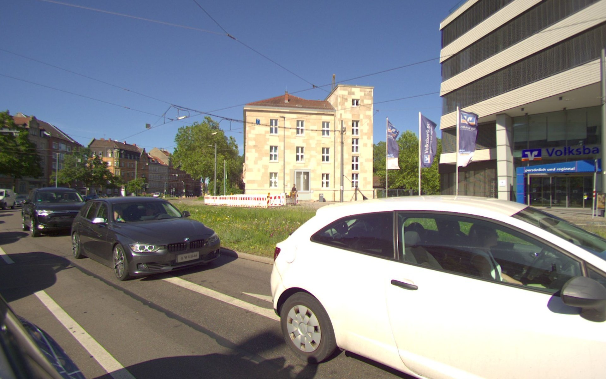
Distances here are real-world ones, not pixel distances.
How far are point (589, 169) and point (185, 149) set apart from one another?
62647mm

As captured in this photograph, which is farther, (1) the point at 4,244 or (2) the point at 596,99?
(2) the point at 596,99

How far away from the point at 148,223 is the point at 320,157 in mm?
38082

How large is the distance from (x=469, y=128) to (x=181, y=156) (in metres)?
52.8

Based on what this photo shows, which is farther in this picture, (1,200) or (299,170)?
(299,170)

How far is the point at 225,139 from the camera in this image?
68306 mm

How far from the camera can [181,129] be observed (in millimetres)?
67559

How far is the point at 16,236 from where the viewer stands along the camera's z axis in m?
11.4

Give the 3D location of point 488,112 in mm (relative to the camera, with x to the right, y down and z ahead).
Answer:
(17305, -6709, 28733)

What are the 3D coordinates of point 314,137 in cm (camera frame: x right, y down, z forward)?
(226, -676, 4322)

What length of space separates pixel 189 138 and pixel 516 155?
5676 centimetres

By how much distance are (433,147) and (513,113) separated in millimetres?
11136

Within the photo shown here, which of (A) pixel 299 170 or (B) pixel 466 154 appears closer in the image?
(B) pixel 466 154

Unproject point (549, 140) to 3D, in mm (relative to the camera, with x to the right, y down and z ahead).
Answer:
(22152, -4091, 27772)

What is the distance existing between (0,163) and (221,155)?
113 feet

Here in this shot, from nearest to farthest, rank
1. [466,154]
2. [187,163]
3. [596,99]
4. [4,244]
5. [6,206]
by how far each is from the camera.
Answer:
[4,244], [466,154], [596,99], [6,206], [187,163]

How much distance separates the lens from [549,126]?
27.8 m

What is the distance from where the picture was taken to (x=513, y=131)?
29.6 meters

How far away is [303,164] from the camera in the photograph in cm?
4283

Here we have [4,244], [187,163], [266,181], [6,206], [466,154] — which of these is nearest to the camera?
[4,244]

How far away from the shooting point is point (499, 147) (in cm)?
2845

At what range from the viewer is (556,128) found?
27.4 meters

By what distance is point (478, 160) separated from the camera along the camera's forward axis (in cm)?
3213
